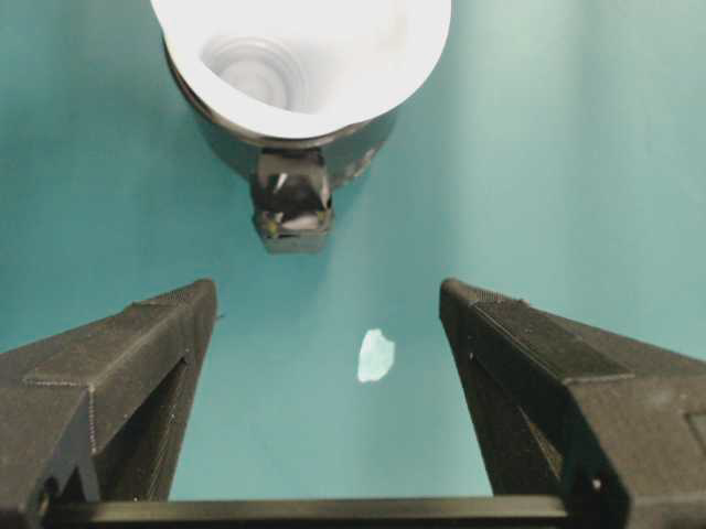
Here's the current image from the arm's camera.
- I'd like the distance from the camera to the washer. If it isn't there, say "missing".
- missing
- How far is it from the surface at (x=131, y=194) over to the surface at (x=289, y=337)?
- About 7.5 centimeters
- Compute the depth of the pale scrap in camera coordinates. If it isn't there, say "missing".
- About 23.9 centimeters
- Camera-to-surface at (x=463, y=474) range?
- About 23.3 centimeters
